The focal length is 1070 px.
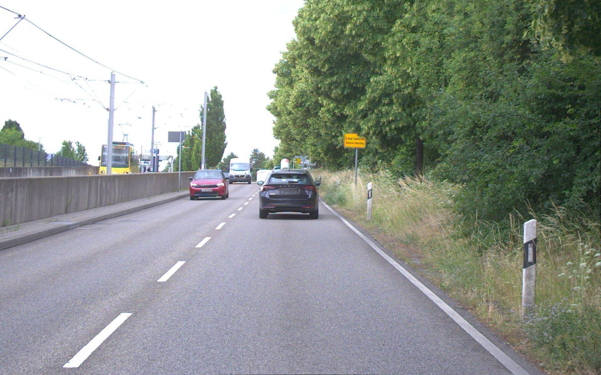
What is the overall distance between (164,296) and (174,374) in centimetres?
474

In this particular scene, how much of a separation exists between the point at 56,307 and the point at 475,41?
382 inches

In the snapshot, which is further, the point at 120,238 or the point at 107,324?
the point at 120,238

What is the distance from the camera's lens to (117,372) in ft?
26.3

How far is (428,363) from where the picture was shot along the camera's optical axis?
8.48 meters

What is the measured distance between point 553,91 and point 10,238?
1071 cm

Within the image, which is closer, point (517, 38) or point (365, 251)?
point (517, 38)

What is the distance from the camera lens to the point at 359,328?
34.2ft

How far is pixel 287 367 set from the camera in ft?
27.1

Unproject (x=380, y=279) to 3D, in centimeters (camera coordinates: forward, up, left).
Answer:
(1490, -132, -114)

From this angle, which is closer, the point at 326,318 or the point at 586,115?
the point at 326,318

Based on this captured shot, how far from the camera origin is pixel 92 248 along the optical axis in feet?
65.1

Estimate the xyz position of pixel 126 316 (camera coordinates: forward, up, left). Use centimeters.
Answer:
(1089, -134, 175)

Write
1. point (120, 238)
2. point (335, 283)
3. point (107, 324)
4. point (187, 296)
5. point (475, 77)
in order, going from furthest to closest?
point (120, 238) → point (475, 77) → point (335, 283) → point (187, 296) → point (107, 324)

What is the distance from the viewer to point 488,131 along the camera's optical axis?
18.0m

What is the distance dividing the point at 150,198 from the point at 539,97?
29825mm

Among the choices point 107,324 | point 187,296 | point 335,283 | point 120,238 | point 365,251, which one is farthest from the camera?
point 120,238

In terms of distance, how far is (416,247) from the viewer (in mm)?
21003

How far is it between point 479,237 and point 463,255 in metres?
0.55

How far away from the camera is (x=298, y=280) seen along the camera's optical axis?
1463 centimetres

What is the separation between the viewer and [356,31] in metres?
21.7

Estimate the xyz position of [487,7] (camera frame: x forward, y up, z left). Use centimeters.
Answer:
(1754, 288, -310)

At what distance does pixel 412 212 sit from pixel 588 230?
11.8 m
